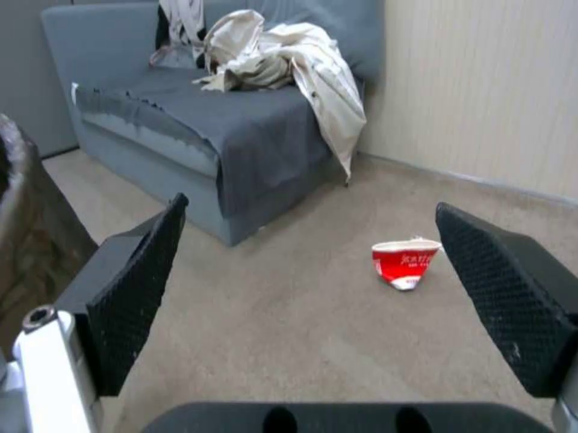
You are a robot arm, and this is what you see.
Operator: By how much does the camera's distance to pixel <75, 156> exceed its distance to the crushed red-and-white paper cup located at <404, 263>?
A. 22.7 in B. 36.2 in
Robot: B
Operator: Work out which of pixel <249, 183> and pixel <156, 30> is closer to the camera.
A. pixel <249, 183> B. pixel <156, 30>
Robot: A
Operator: how much farther is pixel <329, 29> compared to pixel <294, 290>
A. 31.9 in B. 14.2 in C. 21.3 in D. 9.5 in
Robot: B
Operator: Estimate the distance from the camera to pixel <404, 116>.
A. 25.5 in B. 46.0 in
Robot: B
Operator: Find the depth of pixel <388, 384>.
A. 20.3 in B. 11.1 in
Robot: A
